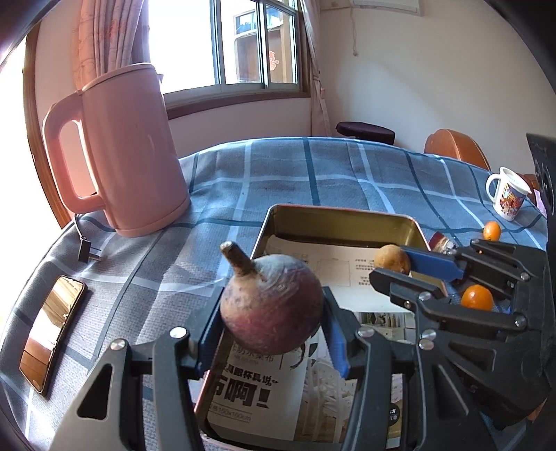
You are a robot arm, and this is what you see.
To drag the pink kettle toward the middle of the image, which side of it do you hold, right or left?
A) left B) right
B

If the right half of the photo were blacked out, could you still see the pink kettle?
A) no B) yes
B

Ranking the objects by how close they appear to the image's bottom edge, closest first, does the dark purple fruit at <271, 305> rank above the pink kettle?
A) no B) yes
B

